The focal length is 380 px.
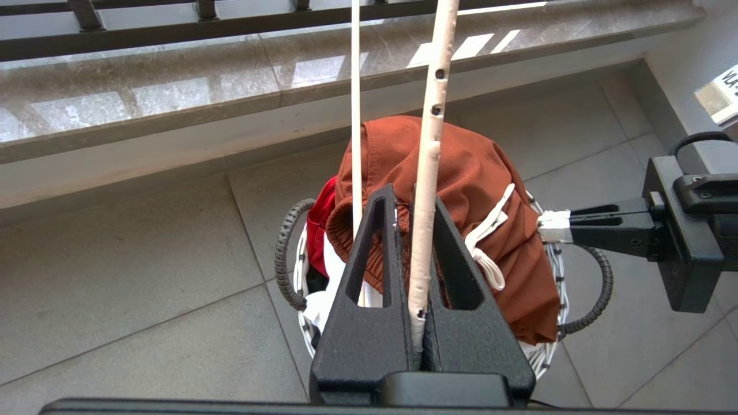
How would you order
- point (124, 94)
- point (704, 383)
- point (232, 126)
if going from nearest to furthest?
point (124, 94) → point (232, 126) → point (704, 383)

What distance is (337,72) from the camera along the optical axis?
1.929 ft

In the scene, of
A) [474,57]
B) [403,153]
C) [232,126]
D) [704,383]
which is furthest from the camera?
[704,383]

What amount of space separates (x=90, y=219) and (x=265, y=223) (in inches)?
11.87

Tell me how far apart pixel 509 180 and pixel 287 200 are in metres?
0.489

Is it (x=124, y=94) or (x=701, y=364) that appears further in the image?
(x=701, y=364)

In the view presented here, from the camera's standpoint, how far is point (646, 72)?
1.224 meters

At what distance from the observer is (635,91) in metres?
1.266

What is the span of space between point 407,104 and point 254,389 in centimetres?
65.1

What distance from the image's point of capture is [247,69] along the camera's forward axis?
539 mm

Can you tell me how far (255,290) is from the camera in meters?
0.729

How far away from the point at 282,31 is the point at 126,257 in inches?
18.79

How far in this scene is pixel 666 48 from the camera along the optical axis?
1167 mm

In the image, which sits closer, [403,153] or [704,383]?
[403,153]

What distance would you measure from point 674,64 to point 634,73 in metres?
0.108

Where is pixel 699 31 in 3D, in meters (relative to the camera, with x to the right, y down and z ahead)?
(0.955, -0.523, 1.084)

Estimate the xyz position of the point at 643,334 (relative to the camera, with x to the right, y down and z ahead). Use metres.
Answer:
(0.746, 0.331, 1.015)

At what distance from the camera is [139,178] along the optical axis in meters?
0.653

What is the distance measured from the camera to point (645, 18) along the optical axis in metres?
0.907

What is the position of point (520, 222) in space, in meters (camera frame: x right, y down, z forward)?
(0.165, 0.011, 0.412)

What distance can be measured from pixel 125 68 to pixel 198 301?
40.6 centimetres

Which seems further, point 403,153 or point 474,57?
point 474,57

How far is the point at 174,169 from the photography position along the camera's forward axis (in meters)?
0.678
